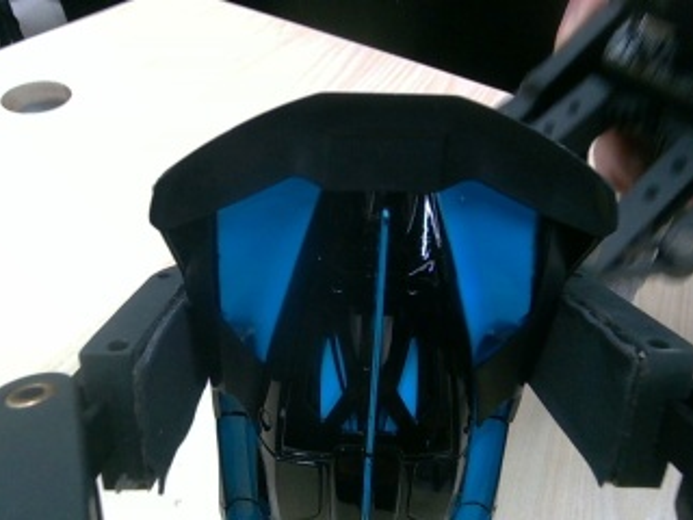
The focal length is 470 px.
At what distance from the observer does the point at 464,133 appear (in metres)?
0.067

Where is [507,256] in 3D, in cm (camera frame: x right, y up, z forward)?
(2.6, 0.1, 7.7)

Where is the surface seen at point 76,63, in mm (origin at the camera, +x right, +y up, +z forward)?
(-227, 165, 380)

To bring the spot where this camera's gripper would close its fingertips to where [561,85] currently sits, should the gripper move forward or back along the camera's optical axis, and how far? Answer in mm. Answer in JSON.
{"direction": "forward", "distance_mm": 52}

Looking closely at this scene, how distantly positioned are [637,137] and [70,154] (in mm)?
318

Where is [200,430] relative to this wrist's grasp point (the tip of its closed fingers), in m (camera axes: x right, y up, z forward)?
(-0.066, -0.066, 0.085)

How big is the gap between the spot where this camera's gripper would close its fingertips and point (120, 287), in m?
0.176

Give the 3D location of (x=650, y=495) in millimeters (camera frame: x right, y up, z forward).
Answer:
(131, -102, 210)

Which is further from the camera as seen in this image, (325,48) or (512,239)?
(325,48)

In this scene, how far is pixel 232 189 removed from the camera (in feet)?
0.243

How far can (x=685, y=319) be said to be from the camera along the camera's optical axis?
28.1 cm

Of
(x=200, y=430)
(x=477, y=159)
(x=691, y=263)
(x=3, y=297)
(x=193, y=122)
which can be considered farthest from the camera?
(x=193, y=122)

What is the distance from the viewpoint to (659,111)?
15.0cm

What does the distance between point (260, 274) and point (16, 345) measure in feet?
0.644

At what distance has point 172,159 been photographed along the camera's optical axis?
0.314 m

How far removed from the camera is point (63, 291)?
0.234 metres

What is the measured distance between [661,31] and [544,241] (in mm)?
118

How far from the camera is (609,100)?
0.158 meters

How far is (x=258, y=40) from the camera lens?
44.9cm

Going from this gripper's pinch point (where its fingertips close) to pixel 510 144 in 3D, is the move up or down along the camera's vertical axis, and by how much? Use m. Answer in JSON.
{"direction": "up", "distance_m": 0.024}

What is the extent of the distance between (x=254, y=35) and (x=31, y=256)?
0.311 m

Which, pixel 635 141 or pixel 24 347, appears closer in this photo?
pixel 635 141

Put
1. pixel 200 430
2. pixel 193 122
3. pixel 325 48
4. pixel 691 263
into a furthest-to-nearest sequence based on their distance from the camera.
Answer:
1. pixel 325 48
2. pixel 193 122
3. pixel 200 430
4. pixel 691 263

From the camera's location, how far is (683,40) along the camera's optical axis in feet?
0.473

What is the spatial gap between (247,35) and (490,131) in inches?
17.61

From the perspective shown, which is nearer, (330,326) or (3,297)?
(330,326)

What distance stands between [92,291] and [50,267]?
30mm
